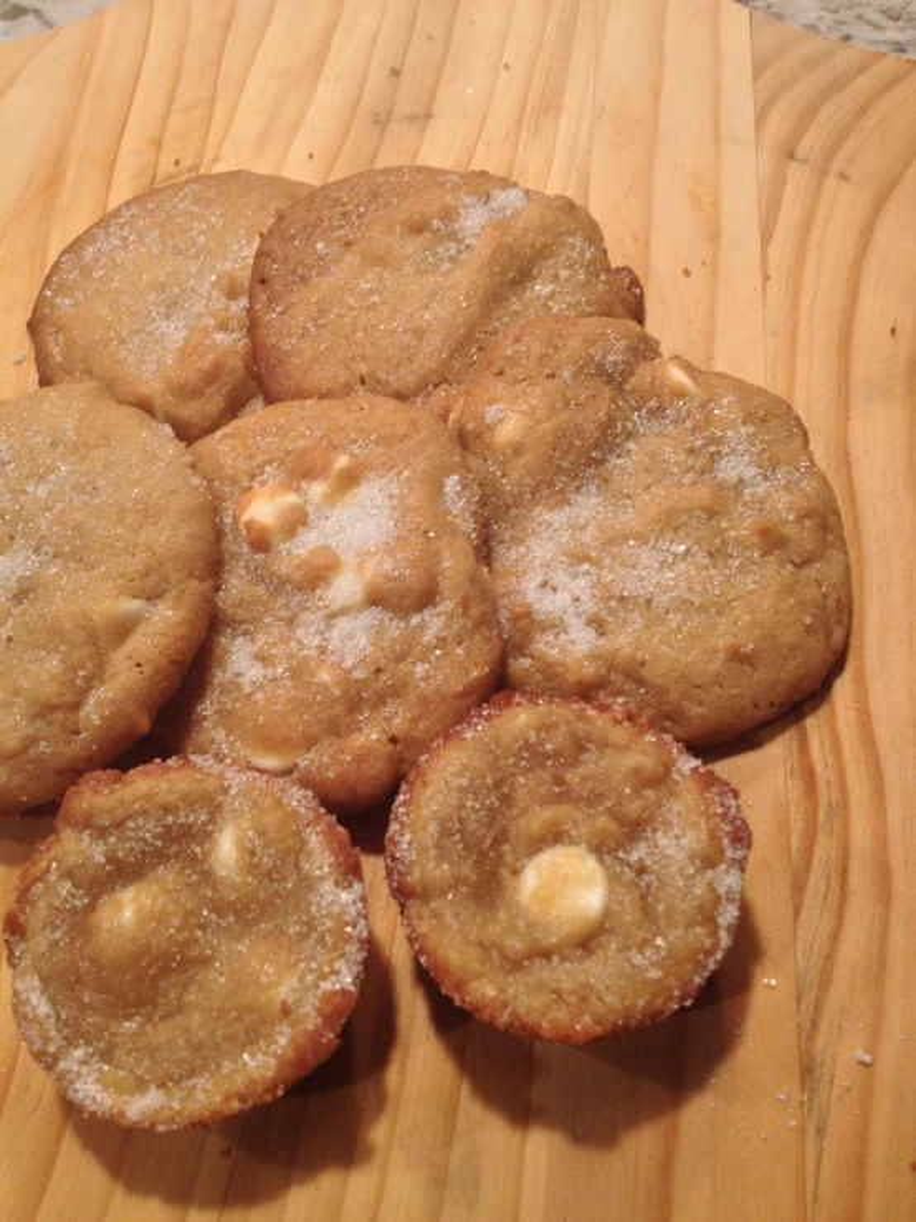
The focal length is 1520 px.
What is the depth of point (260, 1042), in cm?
22.3
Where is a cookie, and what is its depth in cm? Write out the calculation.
Position in the image: (652, 531)
Opposite edges: (503, 336), (787, 706)
Size in pixels = sqrt((787 - 503)**2 + (706 - 336)**2) = 466 px
Actual size ~ 8.0 cm
Distance = focal length * actual size / size in pixels = 1520 * 8.0 / 466 = 26.1 cm
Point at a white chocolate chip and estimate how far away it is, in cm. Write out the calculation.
Position in the image: (564, 893)
Opposite edges: (561, 845), (566, 945)
Size in pixels = sqrt((566 - 561)**2 + (945 - 845)**2) = 100 px
Actual size ~ 1.5 cm
Distance = focal length * actual size / size in pixels = 1520 * 1.5 / 100 = 22.8 cm
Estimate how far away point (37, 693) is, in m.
0.25
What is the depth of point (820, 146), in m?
0.32
